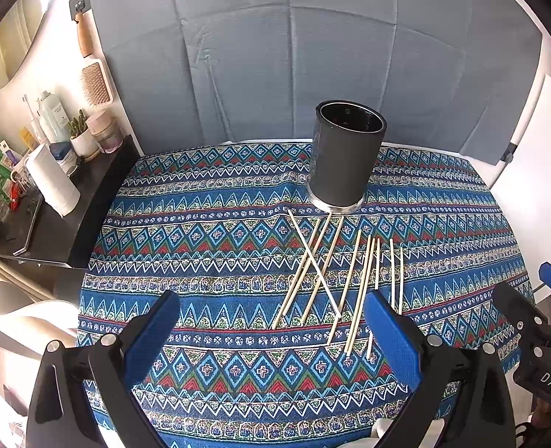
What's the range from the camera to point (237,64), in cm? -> Maybe 34.7 cm.
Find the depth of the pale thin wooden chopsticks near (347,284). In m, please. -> Approximately 0.304 m.
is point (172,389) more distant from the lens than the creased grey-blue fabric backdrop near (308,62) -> no
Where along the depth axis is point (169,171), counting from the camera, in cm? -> I'd say 44.9 cm.
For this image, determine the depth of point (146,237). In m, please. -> Roughly 0.352 m.
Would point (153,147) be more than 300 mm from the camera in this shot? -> yes
